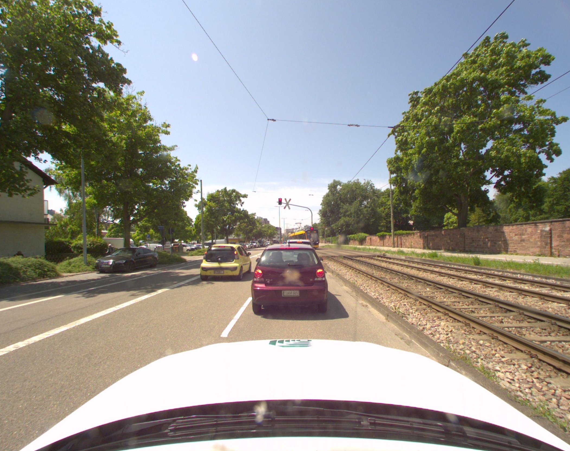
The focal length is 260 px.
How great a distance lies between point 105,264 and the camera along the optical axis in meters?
14.7

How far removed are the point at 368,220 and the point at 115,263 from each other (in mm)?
60571

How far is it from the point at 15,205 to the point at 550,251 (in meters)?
34.2

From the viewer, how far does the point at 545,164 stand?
20052mm

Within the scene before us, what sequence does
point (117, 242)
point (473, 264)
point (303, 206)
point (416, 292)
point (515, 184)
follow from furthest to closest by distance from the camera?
point (117, 242) > point (303, 206) > point (515, 184) > point (473, 264) > point (416, 292)

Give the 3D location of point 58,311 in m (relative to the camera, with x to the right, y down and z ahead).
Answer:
(-5.22, 1.96, 5.99)

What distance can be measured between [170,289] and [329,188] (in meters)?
67.8

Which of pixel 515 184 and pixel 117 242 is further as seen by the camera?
pixel 117 242

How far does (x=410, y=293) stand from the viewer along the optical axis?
708 cm

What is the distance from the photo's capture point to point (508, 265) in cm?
1079

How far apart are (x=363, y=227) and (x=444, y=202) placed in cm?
4454

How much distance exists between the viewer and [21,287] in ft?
34.9

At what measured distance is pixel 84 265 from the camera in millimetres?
16016

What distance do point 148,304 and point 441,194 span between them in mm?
25119

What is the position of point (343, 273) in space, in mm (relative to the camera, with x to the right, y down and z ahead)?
(2652, 2174, 11775)

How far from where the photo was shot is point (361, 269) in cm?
1357

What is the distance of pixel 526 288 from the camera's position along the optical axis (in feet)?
22.7

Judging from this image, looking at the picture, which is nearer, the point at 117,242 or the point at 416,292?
the point at 416,292

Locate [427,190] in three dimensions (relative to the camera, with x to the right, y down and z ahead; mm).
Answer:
(12895, -3056, 23890)

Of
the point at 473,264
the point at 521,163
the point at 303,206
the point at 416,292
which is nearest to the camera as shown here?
the point at 416,292

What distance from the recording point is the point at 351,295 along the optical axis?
23.9 feet

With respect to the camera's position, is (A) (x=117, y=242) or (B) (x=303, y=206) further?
(A) (x=117, y=242)

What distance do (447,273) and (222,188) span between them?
147ft
